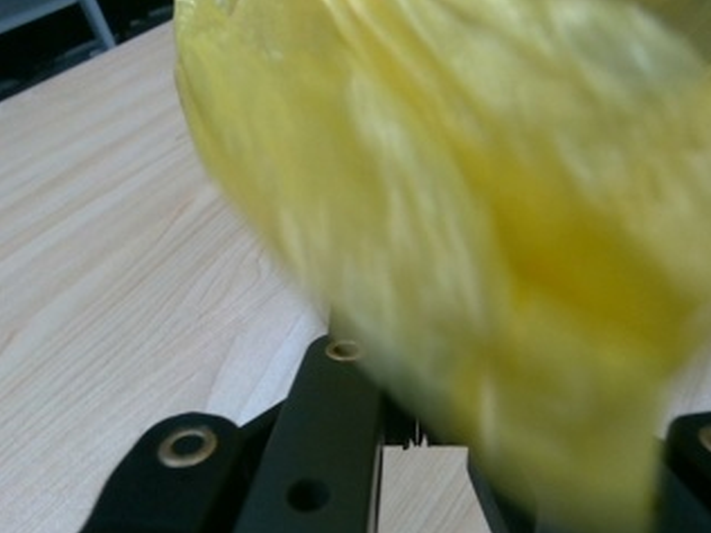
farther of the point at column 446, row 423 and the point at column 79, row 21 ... point at column 79, row 21
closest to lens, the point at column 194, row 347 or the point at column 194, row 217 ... point at column 194, row 347
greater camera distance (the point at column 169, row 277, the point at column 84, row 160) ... point at column 84, row 160
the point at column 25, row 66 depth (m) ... 1.888
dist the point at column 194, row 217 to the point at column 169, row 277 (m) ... 0.046
